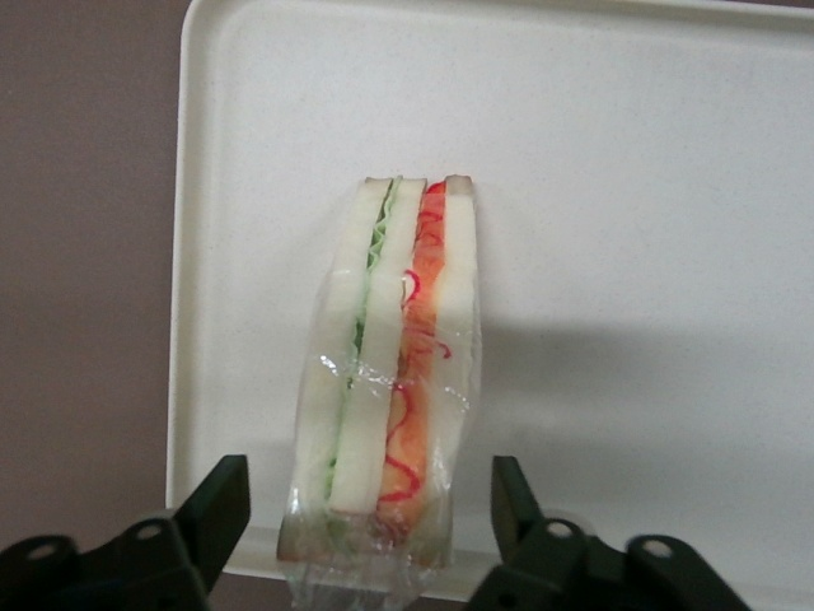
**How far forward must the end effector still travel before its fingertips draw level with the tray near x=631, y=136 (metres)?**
0.063

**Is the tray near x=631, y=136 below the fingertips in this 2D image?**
no

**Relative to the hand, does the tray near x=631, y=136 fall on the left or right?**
right

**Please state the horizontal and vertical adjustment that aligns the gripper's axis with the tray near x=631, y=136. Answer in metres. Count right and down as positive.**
0.106, -0.117

